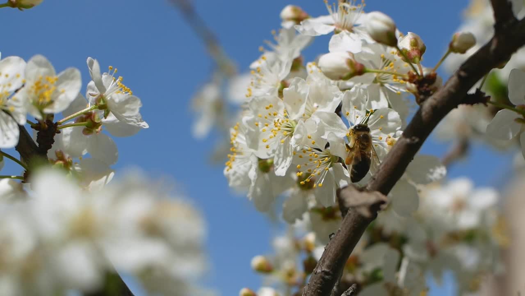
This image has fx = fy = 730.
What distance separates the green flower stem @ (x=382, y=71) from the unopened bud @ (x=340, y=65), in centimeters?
1.0cm.
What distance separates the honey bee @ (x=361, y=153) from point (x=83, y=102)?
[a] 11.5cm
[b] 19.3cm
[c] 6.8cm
[c]
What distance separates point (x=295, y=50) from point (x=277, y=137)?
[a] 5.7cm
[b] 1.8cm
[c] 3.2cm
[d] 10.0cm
[c]
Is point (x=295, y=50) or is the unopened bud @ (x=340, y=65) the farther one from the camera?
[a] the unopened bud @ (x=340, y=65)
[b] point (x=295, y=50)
[b]
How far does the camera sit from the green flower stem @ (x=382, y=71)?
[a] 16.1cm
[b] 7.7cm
[a]
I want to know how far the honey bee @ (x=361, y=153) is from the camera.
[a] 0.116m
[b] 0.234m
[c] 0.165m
[c]
